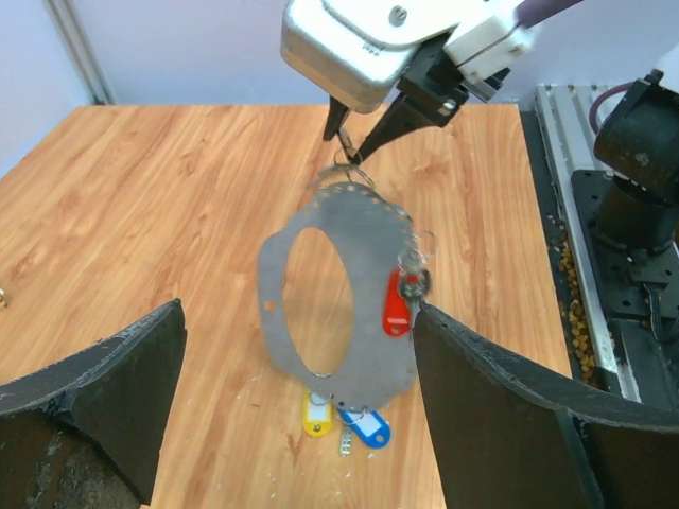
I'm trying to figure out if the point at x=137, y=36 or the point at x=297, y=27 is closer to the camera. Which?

the point at x=297, y=27

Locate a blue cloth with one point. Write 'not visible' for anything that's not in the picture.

not visible

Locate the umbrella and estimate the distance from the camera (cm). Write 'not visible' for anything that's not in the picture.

not visible

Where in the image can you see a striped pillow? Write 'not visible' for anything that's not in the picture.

not visible

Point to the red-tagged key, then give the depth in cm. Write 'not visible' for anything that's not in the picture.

x=394, y=302, 32 cm

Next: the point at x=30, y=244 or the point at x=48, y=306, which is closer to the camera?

the point at x=48, y=306

